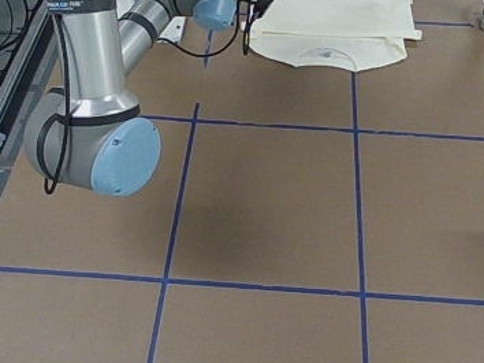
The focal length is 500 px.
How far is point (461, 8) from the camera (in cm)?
149.9
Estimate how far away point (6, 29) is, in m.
2.440
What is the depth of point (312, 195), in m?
1.135
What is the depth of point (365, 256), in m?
1.054
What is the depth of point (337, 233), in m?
1.085
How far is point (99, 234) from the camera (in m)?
1.080
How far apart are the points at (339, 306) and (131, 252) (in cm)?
43.9
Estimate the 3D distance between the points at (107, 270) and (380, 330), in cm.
55.6
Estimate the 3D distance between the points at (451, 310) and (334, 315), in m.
0.232
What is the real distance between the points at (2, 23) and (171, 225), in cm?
191.0
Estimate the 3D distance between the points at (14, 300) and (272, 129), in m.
0.665
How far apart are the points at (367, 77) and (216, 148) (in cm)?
44.8
